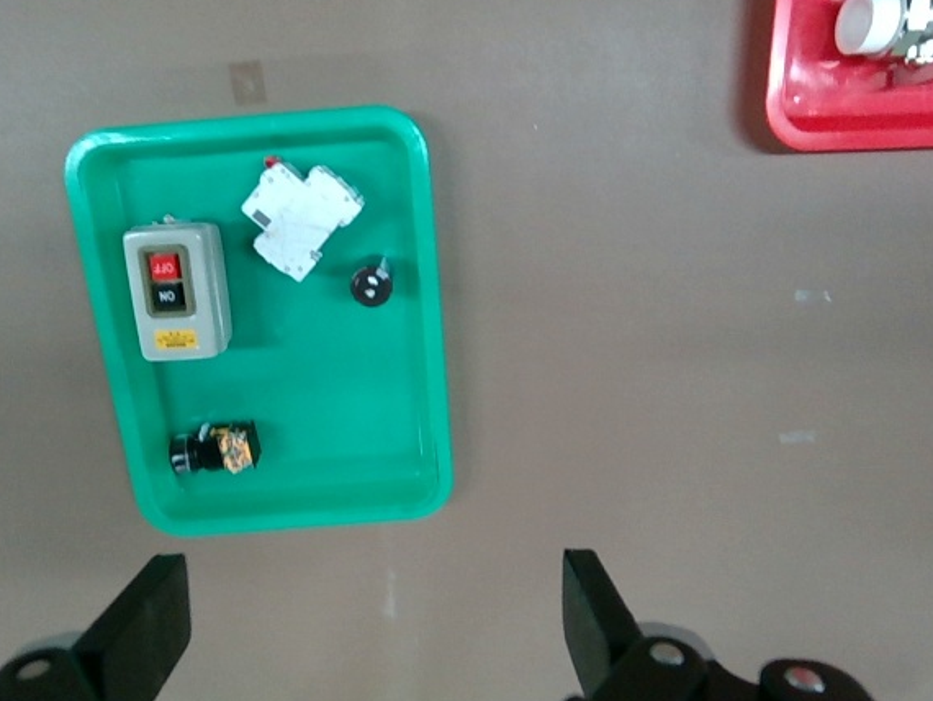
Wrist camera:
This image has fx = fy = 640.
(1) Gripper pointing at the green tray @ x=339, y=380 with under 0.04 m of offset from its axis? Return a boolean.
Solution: false
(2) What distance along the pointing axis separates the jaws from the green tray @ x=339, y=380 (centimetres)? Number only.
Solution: 36.2
